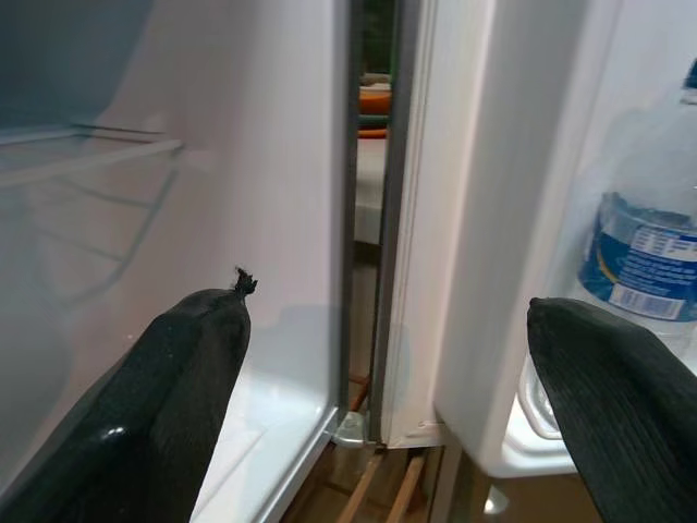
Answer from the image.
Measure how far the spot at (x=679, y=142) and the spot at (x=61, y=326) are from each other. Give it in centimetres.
39.3 cm
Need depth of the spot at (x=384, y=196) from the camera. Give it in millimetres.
253 mm
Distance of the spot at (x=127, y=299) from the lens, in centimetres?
35.6 cm
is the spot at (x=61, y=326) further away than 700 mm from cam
No
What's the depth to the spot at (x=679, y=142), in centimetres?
19.8 cm
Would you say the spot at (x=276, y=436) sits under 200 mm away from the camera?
No
